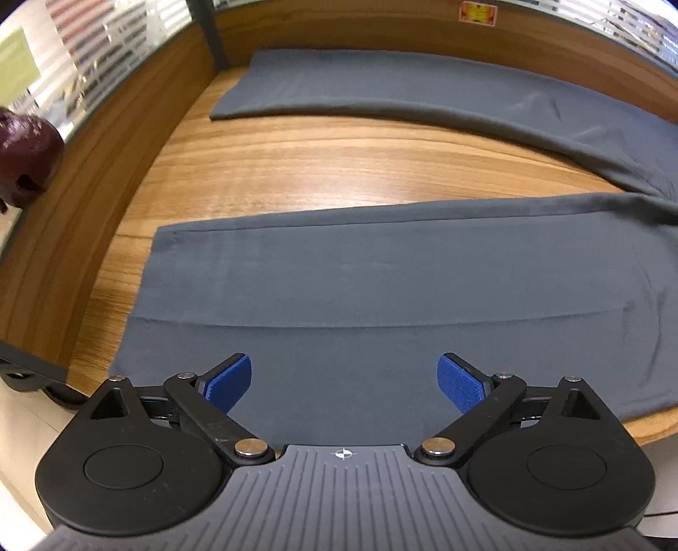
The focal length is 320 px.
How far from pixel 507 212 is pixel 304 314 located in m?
0.217

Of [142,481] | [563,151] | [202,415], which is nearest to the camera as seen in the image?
[142,481]

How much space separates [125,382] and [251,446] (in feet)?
0.185

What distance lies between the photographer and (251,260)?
0.940ft

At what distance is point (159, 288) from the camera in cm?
28.4

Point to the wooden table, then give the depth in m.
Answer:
(339, 165), 0.334 m

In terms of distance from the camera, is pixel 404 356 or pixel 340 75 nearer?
pixel 404 356

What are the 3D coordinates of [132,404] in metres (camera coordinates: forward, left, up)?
(0.073, 0.062, -0.035)

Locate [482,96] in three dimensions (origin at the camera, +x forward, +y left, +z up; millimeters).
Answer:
(360, -193, 261)

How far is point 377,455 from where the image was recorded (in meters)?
0.062

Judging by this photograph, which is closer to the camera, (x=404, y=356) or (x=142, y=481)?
(x=142, y=481)

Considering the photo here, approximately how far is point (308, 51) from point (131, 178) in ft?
1.189

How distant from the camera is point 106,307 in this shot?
286 mm

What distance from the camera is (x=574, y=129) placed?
0.325 m

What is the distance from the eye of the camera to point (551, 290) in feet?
0.790

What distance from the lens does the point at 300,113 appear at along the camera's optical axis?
388 mm

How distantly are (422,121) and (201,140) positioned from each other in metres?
0.306

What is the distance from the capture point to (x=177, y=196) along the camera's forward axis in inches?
13.59
